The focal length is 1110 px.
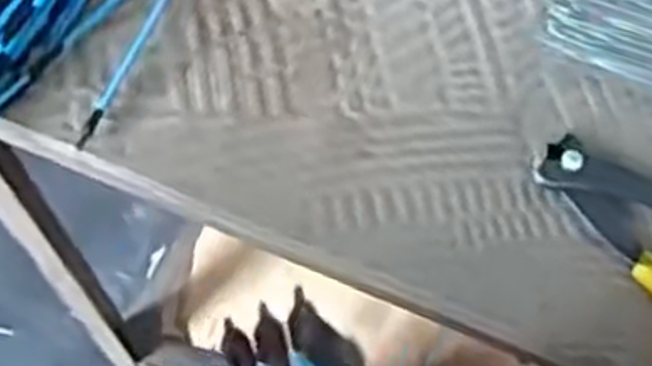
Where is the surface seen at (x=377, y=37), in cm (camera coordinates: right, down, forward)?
(2.4, -6.6, 50.3)

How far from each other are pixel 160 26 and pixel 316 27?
7.0 cm

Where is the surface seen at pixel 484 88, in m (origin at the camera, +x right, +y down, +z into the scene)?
(0.072, -0.043, 0.496)

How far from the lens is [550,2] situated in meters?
0.509

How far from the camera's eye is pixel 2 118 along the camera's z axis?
0.476 m

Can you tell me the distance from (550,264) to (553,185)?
0.111 feet

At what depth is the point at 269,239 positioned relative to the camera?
47.5cm

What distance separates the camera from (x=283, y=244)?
475 millimetres

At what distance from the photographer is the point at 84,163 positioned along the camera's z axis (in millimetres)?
481

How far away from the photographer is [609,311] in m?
0.452

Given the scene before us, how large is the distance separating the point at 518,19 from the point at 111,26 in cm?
18.5

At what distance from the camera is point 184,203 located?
477mm

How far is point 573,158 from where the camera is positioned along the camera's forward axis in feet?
1.540

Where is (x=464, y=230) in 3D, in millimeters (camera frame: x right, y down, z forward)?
(59, 20, 469)

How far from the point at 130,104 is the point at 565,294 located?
203 millimetres

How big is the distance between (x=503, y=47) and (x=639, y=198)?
9.5 centimetres

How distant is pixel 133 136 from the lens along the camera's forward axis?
1.581ft

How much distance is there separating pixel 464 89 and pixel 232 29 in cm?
10.8
